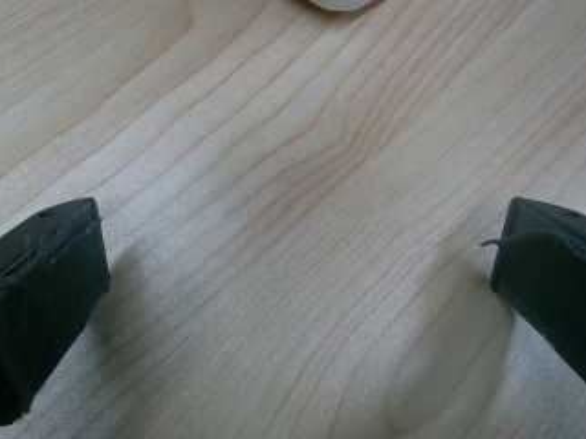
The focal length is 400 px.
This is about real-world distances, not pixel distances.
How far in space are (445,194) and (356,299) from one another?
0.04 m

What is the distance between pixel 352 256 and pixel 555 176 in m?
0.06

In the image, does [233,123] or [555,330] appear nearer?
[555,330]

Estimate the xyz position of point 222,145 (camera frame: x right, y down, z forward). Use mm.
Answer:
(-20, -21, 110)

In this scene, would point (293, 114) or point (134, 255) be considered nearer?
point (134, 255)

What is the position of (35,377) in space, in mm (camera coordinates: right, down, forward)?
(-40, 25, 58)

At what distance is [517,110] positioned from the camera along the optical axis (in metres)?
0.12

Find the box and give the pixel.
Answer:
(343, 4)

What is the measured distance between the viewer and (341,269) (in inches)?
3.85

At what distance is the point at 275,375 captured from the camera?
0.09m

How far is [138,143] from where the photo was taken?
0.355ft

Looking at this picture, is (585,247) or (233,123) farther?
(233,123)

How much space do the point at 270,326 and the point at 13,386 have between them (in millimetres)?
51

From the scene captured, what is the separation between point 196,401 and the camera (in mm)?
83

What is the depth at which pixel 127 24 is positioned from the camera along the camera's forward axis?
12.6 centimetres

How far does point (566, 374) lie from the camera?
92 mm

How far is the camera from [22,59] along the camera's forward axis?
0.12 meters
